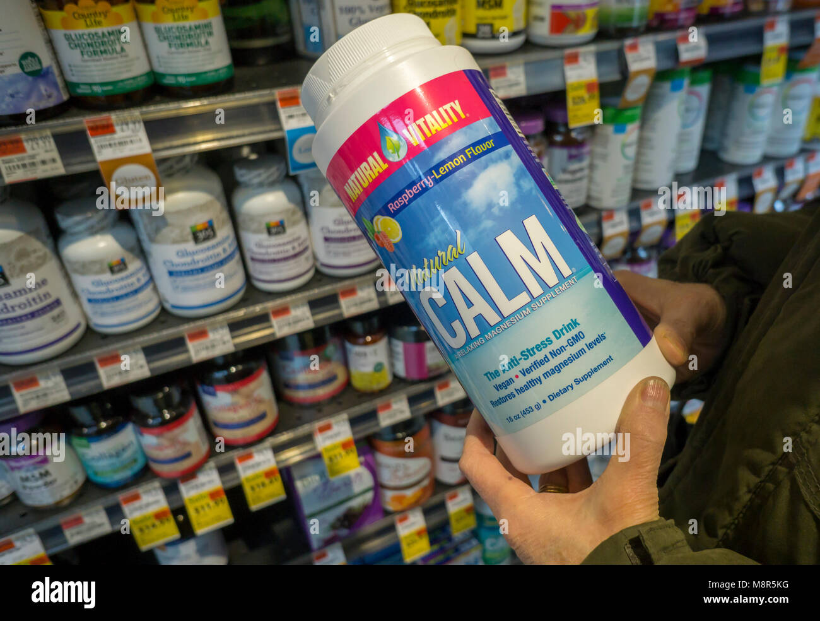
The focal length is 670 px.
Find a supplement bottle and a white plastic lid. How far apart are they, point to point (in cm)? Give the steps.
Supplement bottle: pixel (479, 237), depth ≈ 31.3 cm
White plastic lid: pixel (359, 57), depth ≈ 31.5 cm
Difference in the image plane ≈ 10.1 cm
Depth difference = 31.5 - 31.3 = 0.2 cm
Distance = √(difference in the image plane² + depth difference²) = √(10.1² + 0.2²) = 10.1 cm
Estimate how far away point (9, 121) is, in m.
0.43
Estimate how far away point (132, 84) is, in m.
0.46
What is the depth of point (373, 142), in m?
0.31
